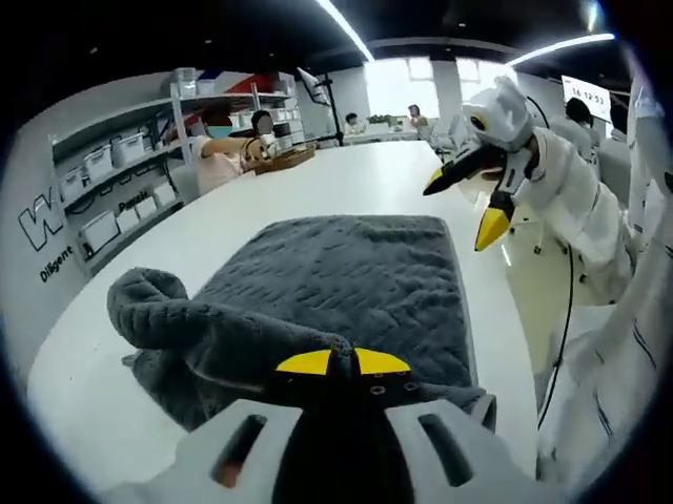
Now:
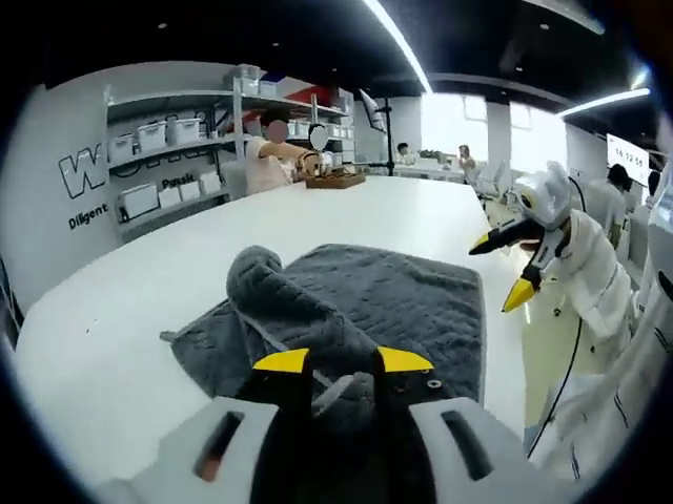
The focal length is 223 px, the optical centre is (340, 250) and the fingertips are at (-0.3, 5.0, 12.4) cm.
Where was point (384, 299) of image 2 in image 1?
[336, 267]
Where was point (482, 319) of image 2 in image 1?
[455, 269]
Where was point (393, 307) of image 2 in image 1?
[347, 273]
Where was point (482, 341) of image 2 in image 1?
[460, 295]
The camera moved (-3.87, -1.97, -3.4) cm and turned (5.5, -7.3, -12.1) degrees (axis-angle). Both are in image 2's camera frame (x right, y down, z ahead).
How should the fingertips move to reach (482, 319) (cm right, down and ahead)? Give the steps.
Same point in image 1: (455, 269)
Lens distortion: too large to triangulate
Estimated depth ≈ 23.9 cm
Right of the camera ≈ 18.6 cm
Down from the camera ≈ 9.1 cm
From the fingertips = (right, down, depth) - fingertips = (18.6, 9.1, 23.9) - (-0.3, 5.0, 12.4) = (18.9, 4.1, 11.5) cm
Would closing now pinch that exact spot? no
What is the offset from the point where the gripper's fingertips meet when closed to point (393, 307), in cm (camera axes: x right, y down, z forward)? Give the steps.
Same point in image 1: (347, 273)
Lens distortion: too large to triangulate
Estimated depth ≈ 28.1 cm
Right of the camera ≈ 7.0 cm
Down from the camera ≈ 7.4 cm
From the fingertips = (right, down, depth) - fingertips = (7.0, 7.4, 28.1) - (-0.3, 5.0, 12.4) = (7.3, 2.4, 15.7) cm
Would closing now pinch that exact spot? no
